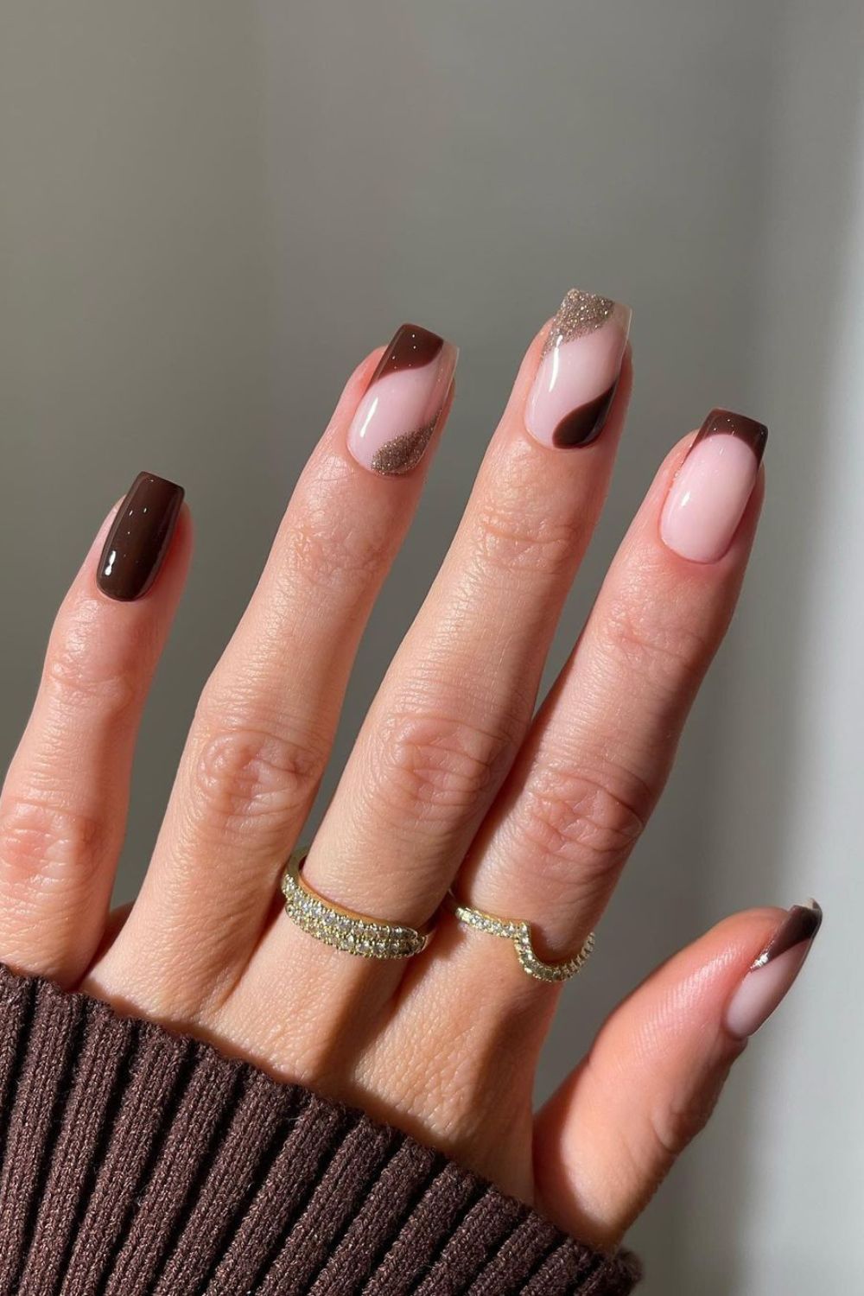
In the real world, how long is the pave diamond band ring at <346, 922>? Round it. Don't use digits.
Two centimetres.
